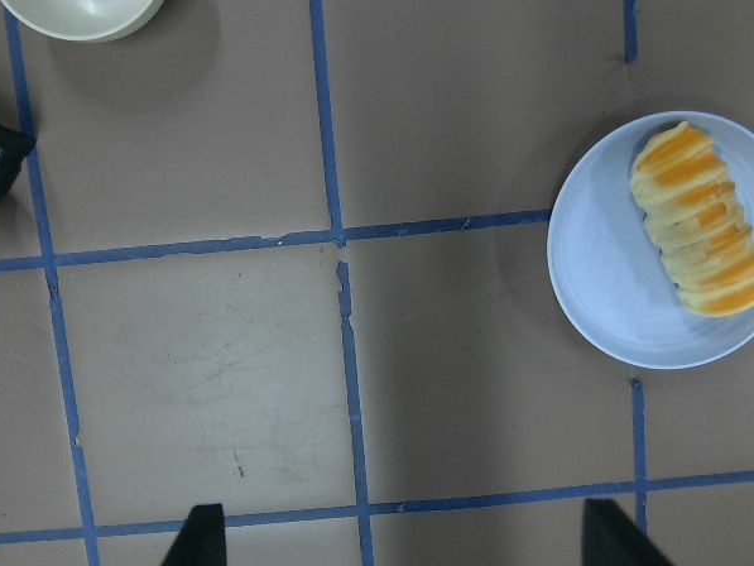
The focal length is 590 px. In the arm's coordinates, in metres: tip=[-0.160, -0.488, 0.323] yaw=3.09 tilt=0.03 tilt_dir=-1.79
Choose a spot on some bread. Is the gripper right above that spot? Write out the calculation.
Bread: at (694, 219)
Where the gripper would land: (369, 340)
Gap right in the picture ~ 0.240 m
Gap up in the picture ~ 0.091 m
Picture right, in the arm's axes = (cos(yaw), sin(yaw)) = (cos(3.09), sin(3.09)) = (-0.999, 0.052)
Picture up, in the arm's axes = (-sin(yaw), cos(yaw)) = (-0.052, -0.999)
Move = gap right * picture right + gap up * picture up = 0.240 * (-0.999, 0.052) + 0.091 * (-0.052, -0.999) = (-0.244, -0.078) m
New position = tip + move = (-0.160, -0.488) + (-0.244, -0.078) = (-0.404, -0.566) m
Distance to move = sqrt((-0.244)**2 + (-0.078)**2) = 0.256 m
Lined up (within 0.02 m)? 0.256 >= 0.02, so no
